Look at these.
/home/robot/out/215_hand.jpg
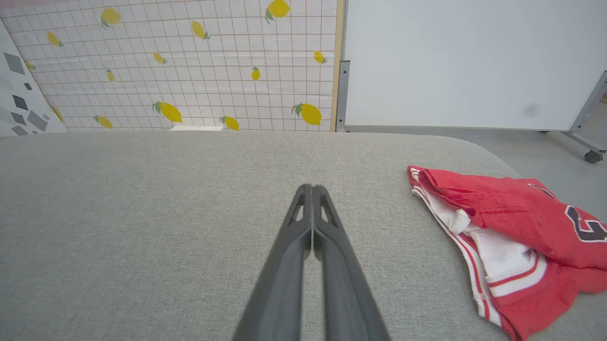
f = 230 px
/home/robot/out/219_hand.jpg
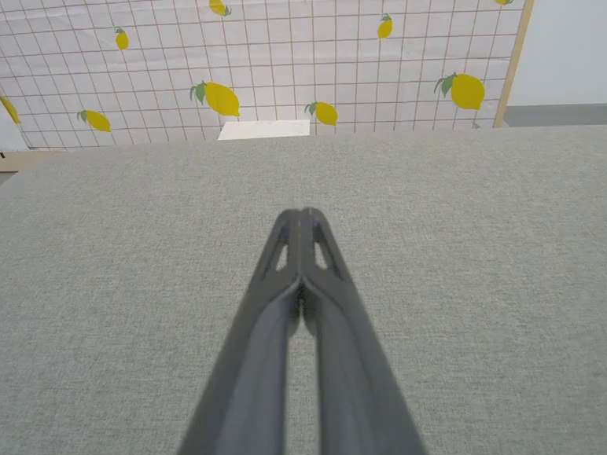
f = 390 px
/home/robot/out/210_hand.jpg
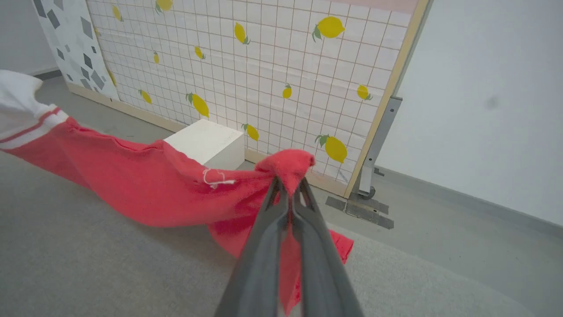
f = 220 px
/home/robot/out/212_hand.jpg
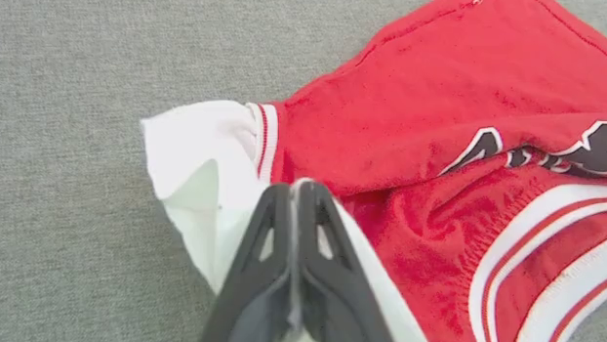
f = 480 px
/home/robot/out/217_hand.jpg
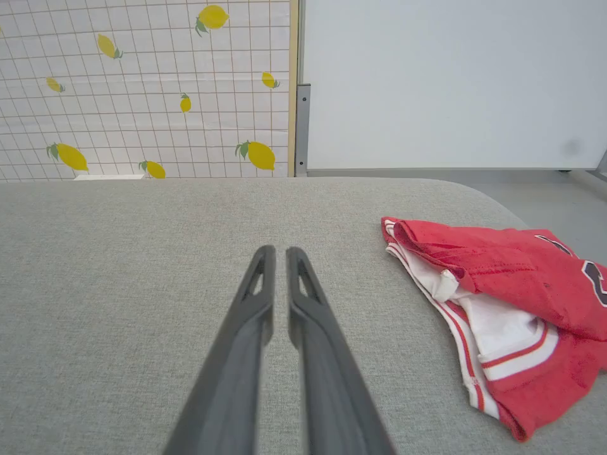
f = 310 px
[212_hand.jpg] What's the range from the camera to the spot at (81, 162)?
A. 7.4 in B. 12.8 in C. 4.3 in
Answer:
A. 7.4 in
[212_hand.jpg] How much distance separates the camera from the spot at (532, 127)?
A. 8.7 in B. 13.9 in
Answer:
A. 8.7 in
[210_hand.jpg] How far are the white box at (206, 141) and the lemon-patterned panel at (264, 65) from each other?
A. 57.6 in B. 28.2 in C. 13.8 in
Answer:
C. 13.8 in
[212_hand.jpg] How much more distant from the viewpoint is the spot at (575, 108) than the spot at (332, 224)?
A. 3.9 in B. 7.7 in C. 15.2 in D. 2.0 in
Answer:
B. 7.7 in
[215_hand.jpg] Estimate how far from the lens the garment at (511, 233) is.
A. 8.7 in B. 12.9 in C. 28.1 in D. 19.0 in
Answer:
A. 8.7 in
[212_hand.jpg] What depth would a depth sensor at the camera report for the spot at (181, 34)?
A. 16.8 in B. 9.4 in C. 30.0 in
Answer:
B. 9.4 in
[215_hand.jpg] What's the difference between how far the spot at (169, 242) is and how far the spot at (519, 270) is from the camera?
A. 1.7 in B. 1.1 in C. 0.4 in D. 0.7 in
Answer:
A. 1.7 in
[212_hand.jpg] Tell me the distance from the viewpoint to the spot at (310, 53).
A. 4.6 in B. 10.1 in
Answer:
B. 10.1 in
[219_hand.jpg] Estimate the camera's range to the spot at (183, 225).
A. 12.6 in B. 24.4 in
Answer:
A. 12.6 in
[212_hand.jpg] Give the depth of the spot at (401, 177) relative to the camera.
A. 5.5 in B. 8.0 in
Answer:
B. 8.0 in
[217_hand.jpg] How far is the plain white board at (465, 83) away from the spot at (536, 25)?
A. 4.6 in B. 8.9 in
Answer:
B. 8.9 in
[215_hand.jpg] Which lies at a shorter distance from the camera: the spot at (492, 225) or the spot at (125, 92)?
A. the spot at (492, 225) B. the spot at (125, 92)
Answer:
A. the spot at (492, 225)
